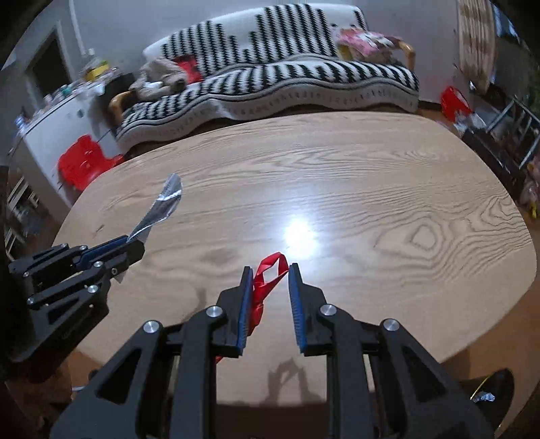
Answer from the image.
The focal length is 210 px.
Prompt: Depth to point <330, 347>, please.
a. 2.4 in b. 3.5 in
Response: a

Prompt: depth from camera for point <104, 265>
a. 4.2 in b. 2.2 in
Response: a

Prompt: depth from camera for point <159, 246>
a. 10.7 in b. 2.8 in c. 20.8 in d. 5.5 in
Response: a

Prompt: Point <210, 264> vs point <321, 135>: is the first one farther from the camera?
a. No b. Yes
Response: a

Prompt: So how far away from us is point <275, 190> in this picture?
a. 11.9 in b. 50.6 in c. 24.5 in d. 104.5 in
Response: a

